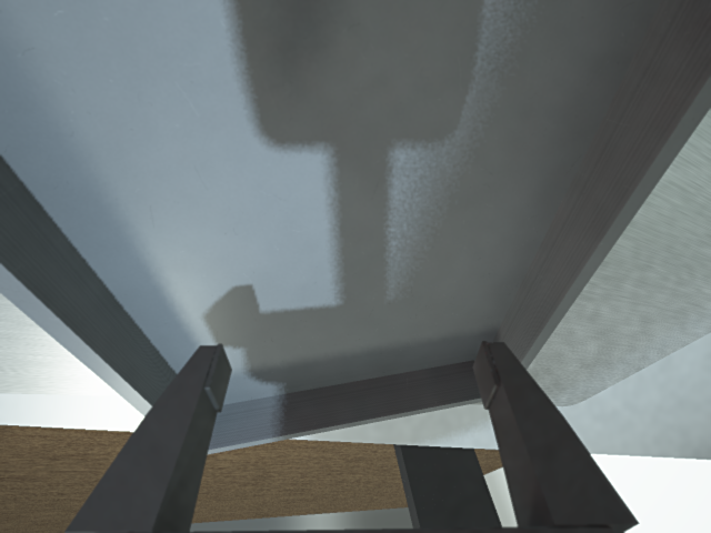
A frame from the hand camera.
What is the range offset of point <12, 350> behind point <339, 106> in cm? Round it. Reply in plain English.
6 centimetres, approximately.

What is the range offset of point <131, 222> behind point <178, 117> in cm? Round it. Reply in plain English.
2 centimetres, approximately.

What is the range offset of point <467, 506> behind point <160, 204> in cm? Round it. Reply in plain English.
121 centimetres, approximately.

Estimate the camera's range to the tray at <328, 185>. Give it in cm. Round it. Reply in plain English.
About 12 centimetres from the camera.

Please compute the straight-line distance between point <160, 204> and the tray at <328, 185>. Give it in cm. Round it. Reply in plain English.
roughly 5 centimetres

Tell me how far into the scene point <223, 298> sits, measured from the camera. Give it in cm. Round it. Reply in plain English.
Its depth is about 15 centimetres.

